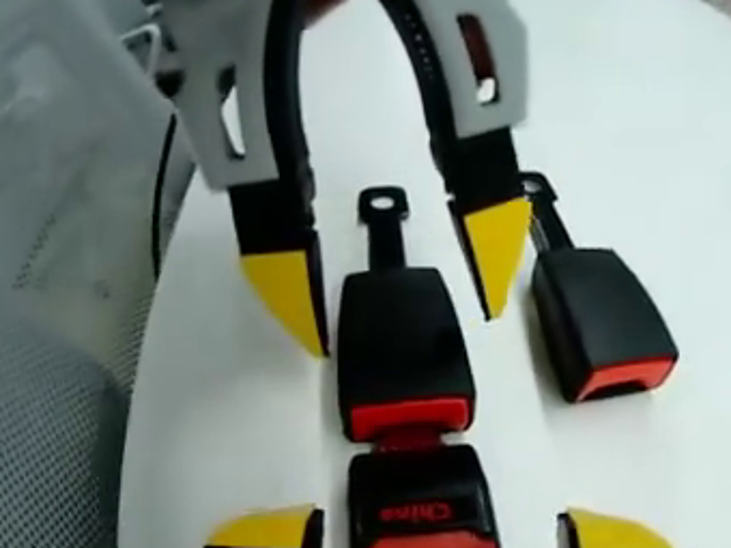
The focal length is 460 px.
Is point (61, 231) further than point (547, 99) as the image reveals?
No

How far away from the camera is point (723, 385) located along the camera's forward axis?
0.559 ft

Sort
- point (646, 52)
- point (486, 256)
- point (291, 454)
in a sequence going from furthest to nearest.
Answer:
point (646, 52) → point (291, 454) → point (486, 256)

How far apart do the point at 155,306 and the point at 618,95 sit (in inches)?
16.73

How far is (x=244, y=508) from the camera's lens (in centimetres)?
15.8

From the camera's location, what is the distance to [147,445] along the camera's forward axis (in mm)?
177

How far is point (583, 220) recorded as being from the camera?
0.822 feet

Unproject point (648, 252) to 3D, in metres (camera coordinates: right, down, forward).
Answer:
(0.165, -0.016, 0.232)

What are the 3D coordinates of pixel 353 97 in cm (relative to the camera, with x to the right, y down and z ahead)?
(-1.2, -14.8, 36.2)

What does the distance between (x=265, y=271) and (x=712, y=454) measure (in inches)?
8.02

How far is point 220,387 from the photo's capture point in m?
0.194

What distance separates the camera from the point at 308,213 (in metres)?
0.139

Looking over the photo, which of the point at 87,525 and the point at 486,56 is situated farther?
the point at 87,525

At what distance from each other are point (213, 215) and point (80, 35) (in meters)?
0.165

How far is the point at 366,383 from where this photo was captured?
15.5 centimetres

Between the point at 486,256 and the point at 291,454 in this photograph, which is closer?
the point at 486,256

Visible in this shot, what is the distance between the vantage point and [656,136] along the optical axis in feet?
1.047

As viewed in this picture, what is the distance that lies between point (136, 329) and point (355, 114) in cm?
22.3

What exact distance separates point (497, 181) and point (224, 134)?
81 millimetres

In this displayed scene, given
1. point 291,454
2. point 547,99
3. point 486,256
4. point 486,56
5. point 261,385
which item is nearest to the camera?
point 486,56

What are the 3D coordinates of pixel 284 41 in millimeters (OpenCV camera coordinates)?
(-23, -64, 113)

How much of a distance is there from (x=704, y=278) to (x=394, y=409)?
20.6 centimetres

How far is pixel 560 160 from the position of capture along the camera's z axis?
29.2cm
